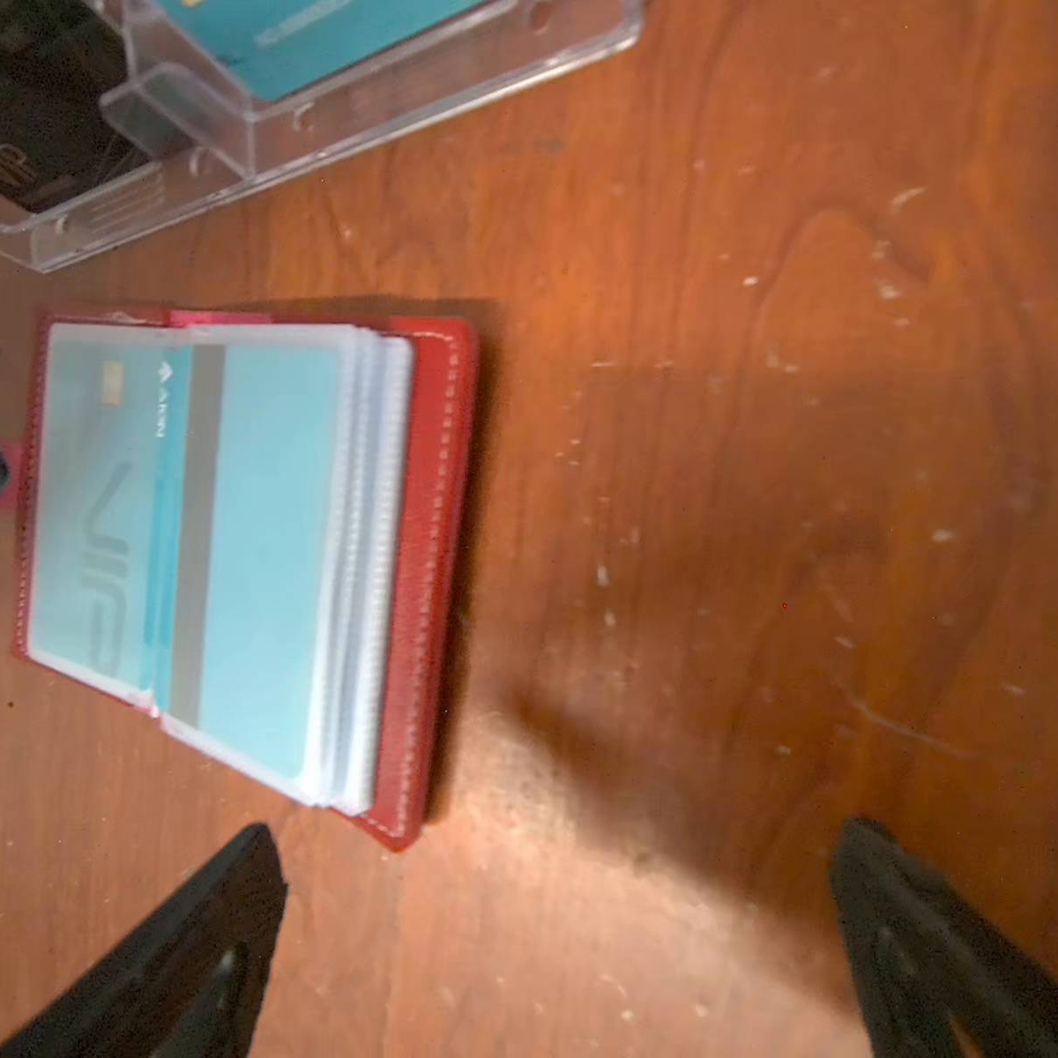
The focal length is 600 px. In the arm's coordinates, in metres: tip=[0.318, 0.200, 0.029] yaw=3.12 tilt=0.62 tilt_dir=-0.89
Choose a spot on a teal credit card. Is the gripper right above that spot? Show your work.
Teal credit card: pixel (281, 46)
Going straight down, the gripper lands at: (597, 796)
Error right in the picture ≈ -0.067 m
Error up in the picture ≈ 0.146 m
Picture right, in the arm's axes = (cos(yaw), sin(yaw)) = (cos(3.12), sin(3.12)) = (-1.000, 0.022)
Picture up, in the arm's axes = (-sin(yaw), cos(yaw)) = (-0.022, -1.000)
Move = error right · picture right + error up · picture up = -0.067 · (-1.000, 0.022) + 0.146 · (-0.022, -1.000) = (0.064, -0.147) m
Target = tip + move = (0.318, 0.200) + (0.064, -0.147) = (0.382, 0.053) m
Length of the move = √(0.064² + (-0.147)²) = 0.160 m
Lined up (within 0.02 m)? 0.160 ≥ 0.02, so no
